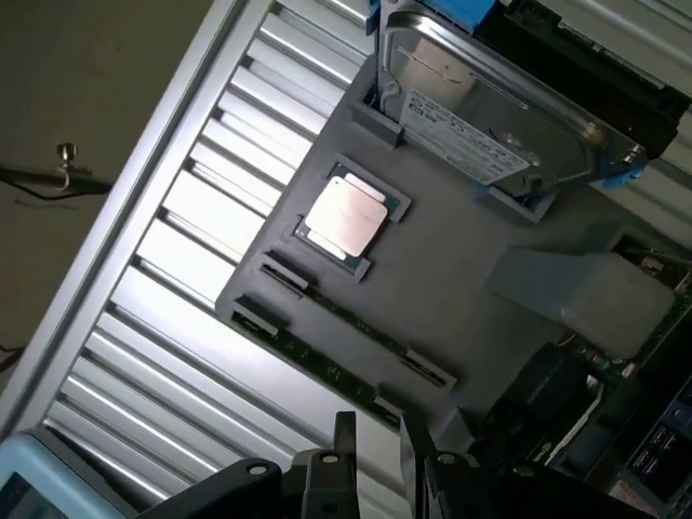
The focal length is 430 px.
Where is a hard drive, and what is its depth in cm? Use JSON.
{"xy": [462, 100], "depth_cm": 16.1}
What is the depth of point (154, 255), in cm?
30.2
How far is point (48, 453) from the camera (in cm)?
28.8
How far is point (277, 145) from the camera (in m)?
0.290
